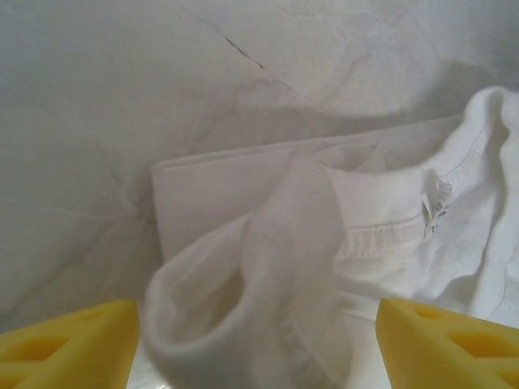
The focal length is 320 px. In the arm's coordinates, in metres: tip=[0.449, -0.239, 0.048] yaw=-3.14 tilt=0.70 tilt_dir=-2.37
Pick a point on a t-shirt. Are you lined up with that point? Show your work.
T-shirt: pixel (268, 267)
Going straight down, the gripper lands at: (257, 315)
Error right in the image ≈ -0.001 m
Error up in the image ≈ 0.015 m
Image right, in the arm's axes = (cos(yaw), sin(yaw)) = (cos(-3.14), sin(-3.14)) = (-1.000, -0.002)
Image up, in the arm's axes = (-sin(yaw), cos(yaw)) = (0.002, -1.000)
Move = error right × image right + error up × image up = -0.001 × (-1.000, -0.002) + 0.015 × (0.002, -1.000) = (0.001, -0.015) m
Goal = tip + move = (0.449, -0.239) + (0.001, -0.015) = (0.450, -0.254) m
Length of the move = √(0.001² + (-0.015)²) = 0.015 m
Lined up (within 0.02 m)? 0.015 < 0.02, so yes
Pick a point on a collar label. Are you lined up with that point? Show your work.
Collar label: pixel (438, 203)
Going straight down, the gripper lands at: (257, 315)
Error right in the image ≈ 0.089 m
Error up in the image ≈ 0.032 m
Image right, in the arm's axes = (cos(yaw), sin(yaw)) = (cos(-3.14), sin(-3.14)) = (-1.000, -0.002)
Image up, in the arm's axes = (-sin(yaw), cos(yaw)) = (0.002, -1.000)
Move = error right × image right + error up × image up = 0.089 × (-1.000, -0.002) + 0.032 × (0.002, -1.000) = (-0.089, -0.032) m
Goal = tip + move = (0.449, -0.239) + (-0.089, -0.032) = (0.360, -0.271) m
Length of the move = √((-0.089)² + (-0.032)²) = 0.095 m
Lined up (within 0.02 m)? 0.095 ≥ 0.02, so no
